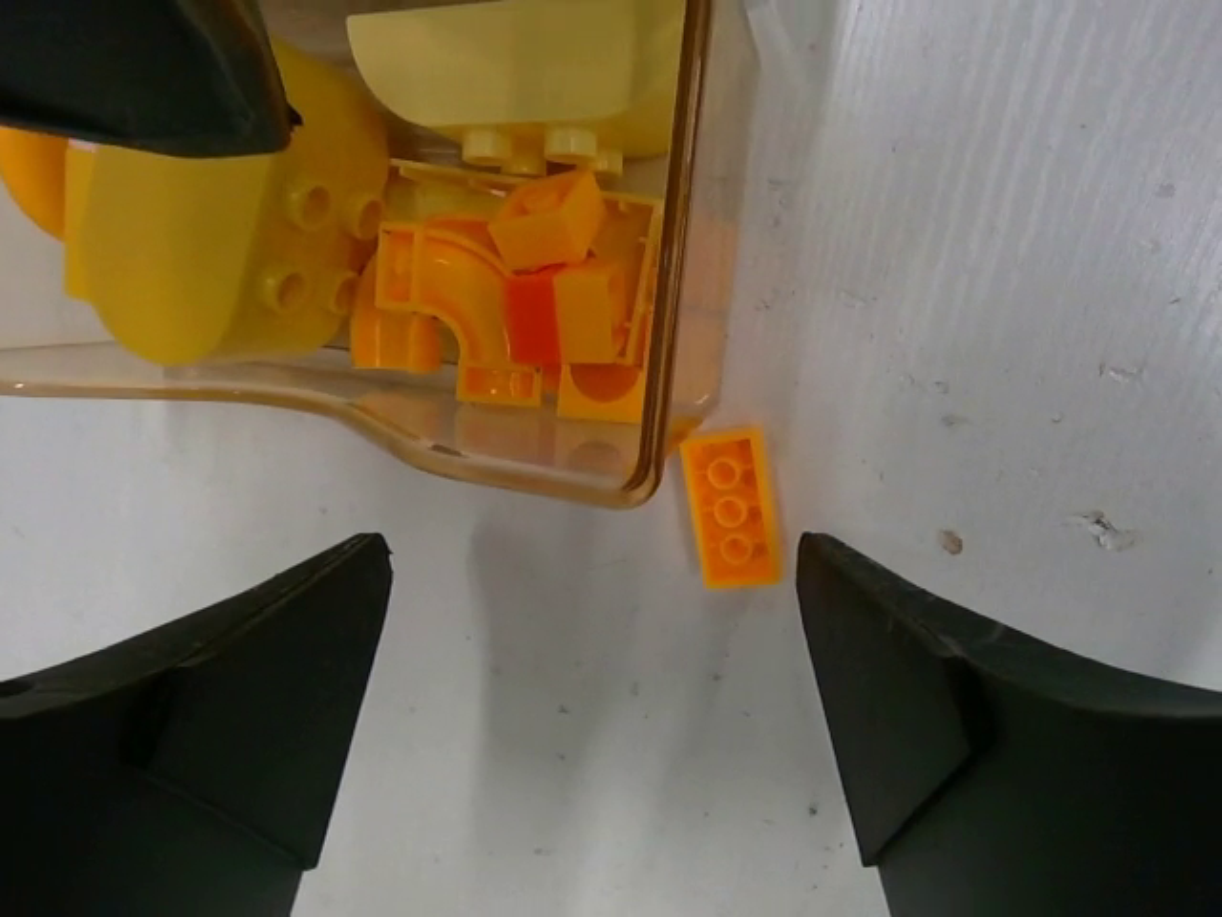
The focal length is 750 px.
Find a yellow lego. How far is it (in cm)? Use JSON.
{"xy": [728, 476], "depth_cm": 15.2}
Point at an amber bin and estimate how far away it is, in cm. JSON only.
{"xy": [58, 354], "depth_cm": 21.3}
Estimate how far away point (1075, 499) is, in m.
0.141
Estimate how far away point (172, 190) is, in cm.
13.0
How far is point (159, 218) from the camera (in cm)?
13.2
